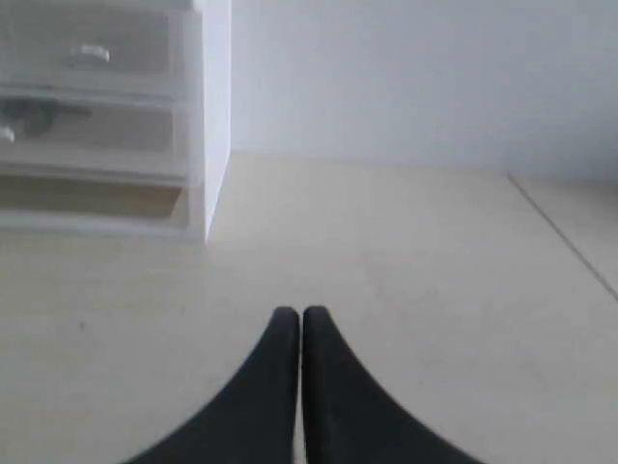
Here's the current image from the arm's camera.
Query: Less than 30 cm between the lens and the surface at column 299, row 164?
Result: no
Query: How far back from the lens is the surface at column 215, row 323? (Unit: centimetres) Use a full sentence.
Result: Along the camera's viewing axis, the surface at column 215, row 323 is 37.5 cm out.
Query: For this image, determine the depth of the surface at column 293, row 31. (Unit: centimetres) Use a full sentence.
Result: The distance between the lens and the surface at column 293, row 31 is 61.4 cm.
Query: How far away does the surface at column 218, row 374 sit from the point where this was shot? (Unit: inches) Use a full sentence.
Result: The z-distance from the camera to the surface at column 218, row 374 is 13.0 in.
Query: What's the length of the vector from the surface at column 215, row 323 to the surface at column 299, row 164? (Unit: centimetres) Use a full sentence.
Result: A string stretched from the surface at column 215, row 323 to the surface at column 299, row 164 would measure 34.8 cm.
